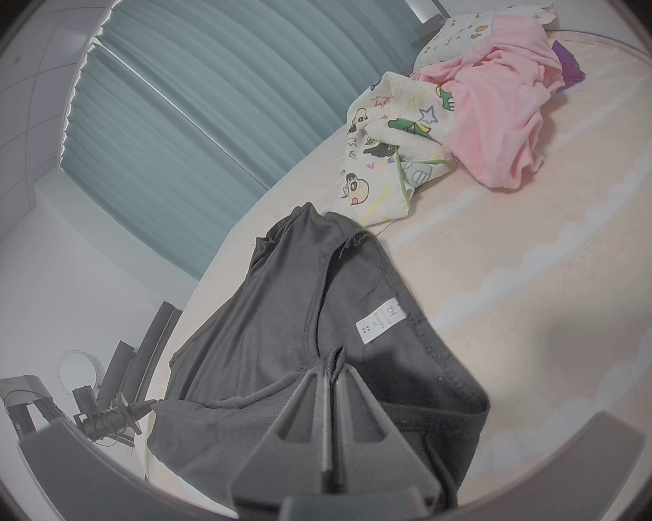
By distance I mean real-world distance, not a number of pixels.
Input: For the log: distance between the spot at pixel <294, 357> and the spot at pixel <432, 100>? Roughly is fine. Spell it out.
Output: twenty-eight centimetres
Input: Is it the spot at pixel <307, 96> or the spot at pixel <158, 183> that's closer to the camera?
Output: the spot at pixel <307, 96>
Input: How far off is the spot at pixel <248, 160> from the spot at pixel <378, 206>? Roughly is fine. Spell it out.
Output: one hundred sixty-three centimetres
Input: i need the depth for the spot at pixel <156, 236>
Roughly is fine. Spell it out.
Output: one hundred eighty-nine centimetres
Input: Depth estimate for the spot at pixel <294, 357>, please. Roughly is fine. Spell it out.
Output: fourteen centimetres
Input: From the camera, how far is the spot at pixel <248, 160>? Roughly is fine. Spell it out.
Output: one hundred forty-four centimetres
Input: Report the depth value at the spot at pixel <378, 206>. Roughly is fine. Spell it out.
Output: seventeen centimetres
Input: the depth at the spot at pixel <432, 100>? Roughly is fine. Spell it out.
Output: fifteen centimetres
